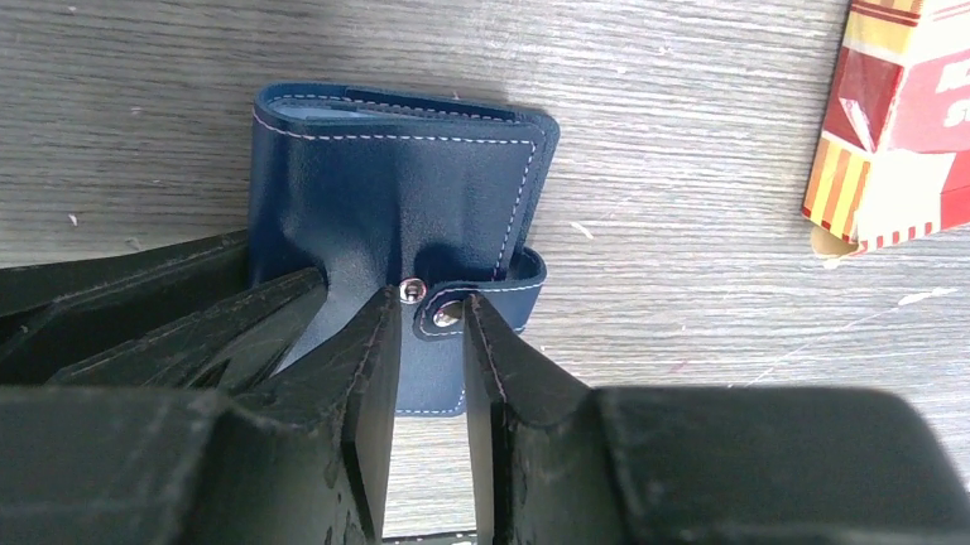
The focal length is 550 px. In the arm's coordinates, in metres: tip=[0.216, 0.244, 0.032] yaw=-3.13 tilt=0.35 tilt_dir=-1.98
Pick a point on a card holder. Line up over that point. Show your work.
Card holder: at (399, 175)
Going straight down, the gripper lands at: (429, 301)
Offset right in the picture ≈ -0.007 m
Offset up in the picture ≈ 0.038 m
Picture right, in the arm's axes = (cos(yaw), sin(yaw)) = (cos(-3.13), sin(-3.13)) = (-1.000, -0.012)
Picture up, in the arm's axes = (-sin(yaw), cos(yaw)) = (0.012, -1.000)
Move = offset right * picture right + offset up * picture up = -0.007 * (-1.000, -0.012) + 0.038 * (0.012, -1.000) = (0.007, -0.038) m
Target = tip + move = (0.216, 0.244) + (0.007, -0.038) = (0.223, 0.206) m
Distance to move = sqrt(0.007^2 + (-0.038)^2) = 0.039 m
Lined up already (within 0.02 m)? 0.039 >= 0.02, so no
